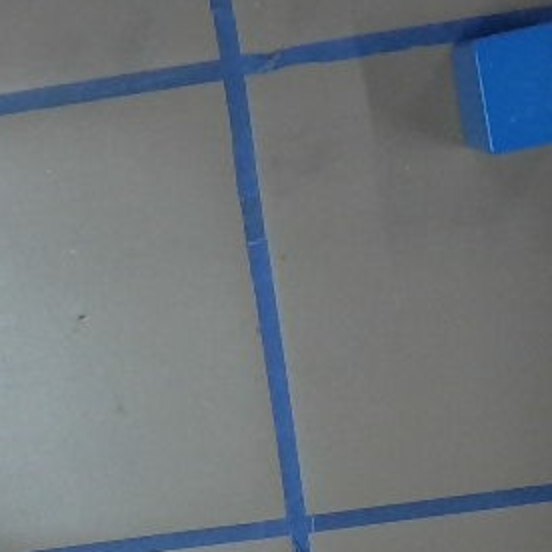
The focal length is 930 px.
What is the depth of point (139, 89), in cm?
44.5
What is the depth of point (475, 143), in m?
0.430
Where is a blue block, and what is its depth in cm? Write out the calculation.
Position in the image: (527, 83)
Endpoints: (516, 31), (541, 144)
Size in the image = √((541 - 516)² + (144 - 31)²) = 116 px
Real size ≈ 4.8 cm
Distance from the camera = focal length × real size / size in the image = 930 × 4.8 / 116 = 38.5 cm
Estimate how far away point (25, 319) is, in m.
0.473
